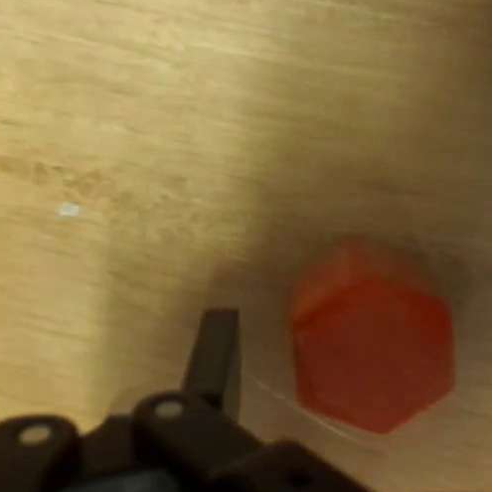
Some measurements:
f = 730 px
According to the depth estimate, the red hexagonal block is 0.154 m from the camera.
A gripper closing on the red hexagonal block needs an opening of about 0.035 m.
